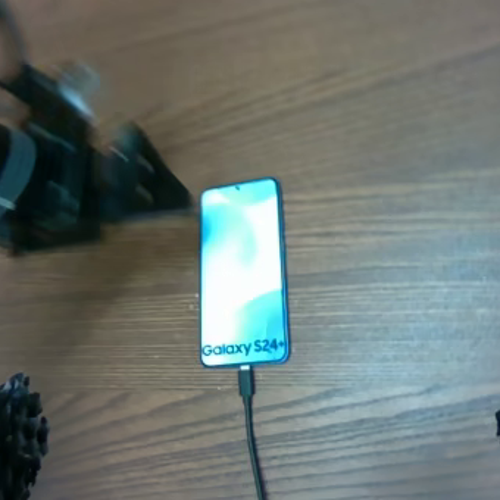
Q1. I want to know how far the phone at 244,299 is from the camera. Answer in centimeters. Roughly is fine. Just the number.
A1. 40

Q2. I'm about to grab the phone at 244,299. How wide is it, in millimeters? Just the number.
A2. 75

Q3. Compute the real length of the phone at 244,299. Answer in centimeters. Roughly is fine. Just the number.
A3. 16

